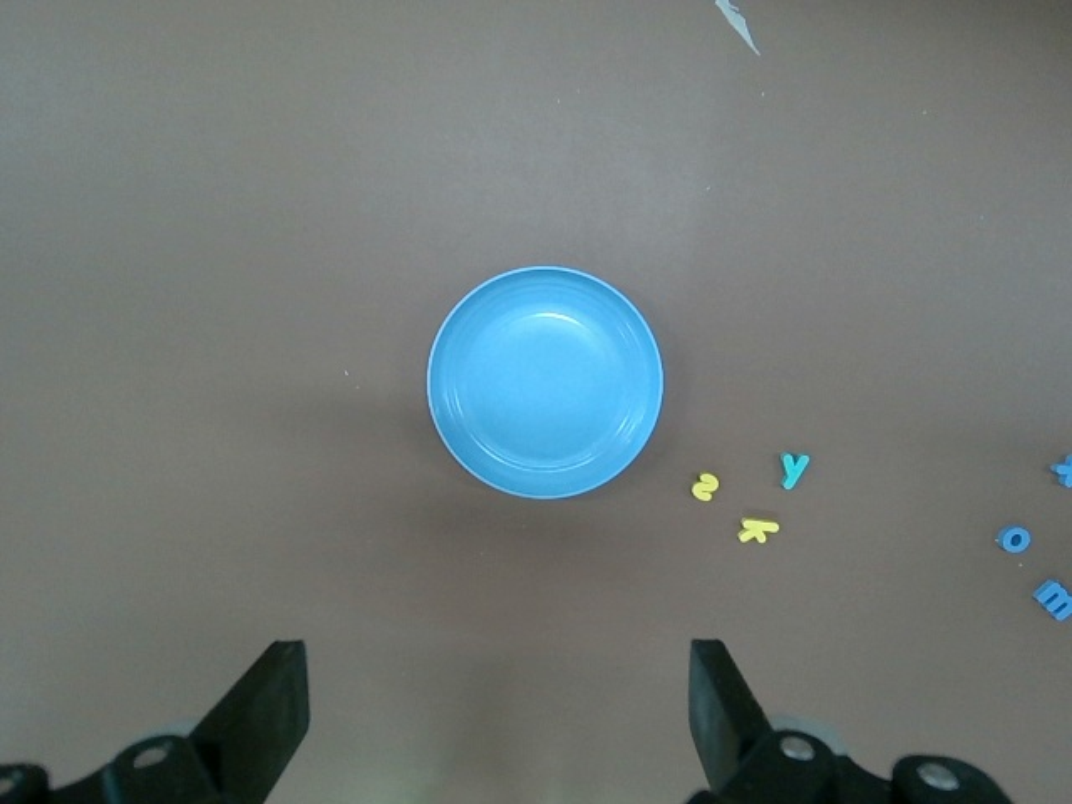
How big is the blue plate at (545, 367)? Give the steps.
Actual size ≈ 19.7 cm
Edges: (427, 382), (662, 382)
Apparent size = 662 − 427 = 235 px
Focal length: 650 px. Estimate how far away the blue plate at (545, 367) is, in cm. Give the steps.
Depth = focal length × actual size / apparent size = 650 × 19.7 / 235 = 54.5 cm
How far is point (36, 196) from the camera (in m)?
0.535
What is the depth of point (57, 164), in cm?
53.1
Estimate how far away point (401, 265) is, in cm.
54.9
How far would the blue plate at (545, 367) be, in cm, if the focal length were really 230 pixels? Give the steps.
Depth = focal length × actual size / apparent size = 230 × 19.7 / 235 = 19.3 cm
